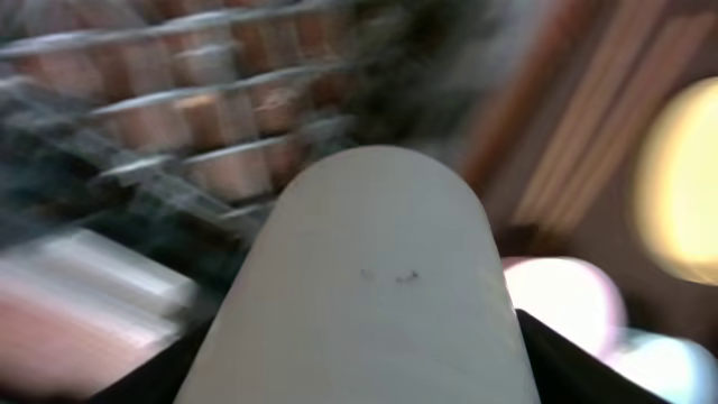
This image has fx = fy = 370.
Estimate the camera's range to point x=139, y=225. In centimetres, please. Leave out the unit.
21.1
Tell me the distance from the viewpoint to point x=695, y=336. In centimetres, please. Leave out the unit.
34.6
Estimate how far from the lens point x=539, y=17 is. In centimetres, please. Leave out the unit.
27.4
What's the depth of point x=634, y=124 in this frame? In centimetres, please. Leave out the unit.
30.2
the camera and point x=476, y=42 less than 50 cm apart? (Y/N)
Y
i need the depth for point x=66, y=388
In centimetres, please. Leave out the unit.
21.4
